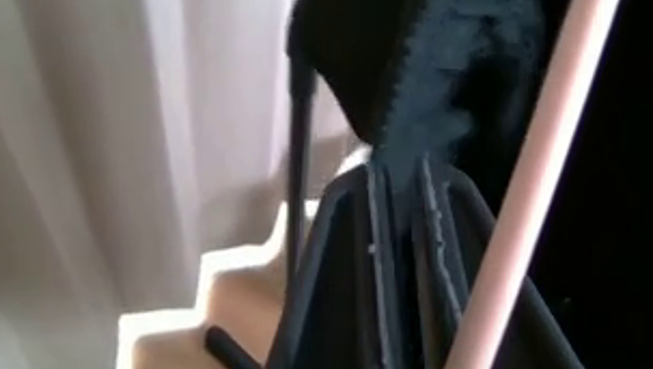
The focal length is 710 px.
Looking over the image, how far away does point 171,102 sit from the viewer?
91.3 centimetres

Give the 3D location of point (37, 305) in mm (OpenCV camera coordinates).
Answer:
(-413, 173, 999)

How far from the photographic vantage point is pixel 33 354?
3.583ft

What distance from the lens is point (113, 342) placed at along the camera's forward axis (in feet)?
3.898

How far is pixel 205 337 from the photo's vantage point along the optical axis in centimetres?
128.7

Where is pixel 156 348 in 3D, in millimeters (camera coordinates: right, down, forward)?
(-315, 304, 1288)

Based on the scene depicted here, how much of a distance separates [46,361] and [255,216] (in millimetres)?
447

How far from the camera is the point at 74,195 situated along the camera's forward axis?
990mm

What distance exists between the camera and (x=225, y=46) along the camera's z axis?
101.7cm

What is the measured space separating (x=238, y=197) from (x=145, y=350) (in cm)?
33.0

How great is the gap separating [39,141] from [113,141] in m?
0.108

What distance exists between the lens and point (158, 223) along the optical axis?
1088mm

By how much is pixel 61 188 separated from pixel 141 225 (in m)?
0.173

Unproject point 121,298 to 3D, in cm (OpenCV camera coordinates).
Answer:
(-35.9, 20.1, 122.5)

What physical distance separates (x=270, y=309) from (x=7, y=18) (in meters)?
0.775

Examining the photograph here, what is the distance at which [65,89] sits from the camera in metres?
0.856

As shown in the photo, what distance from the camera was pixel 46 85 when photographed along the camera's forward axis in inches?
33.18
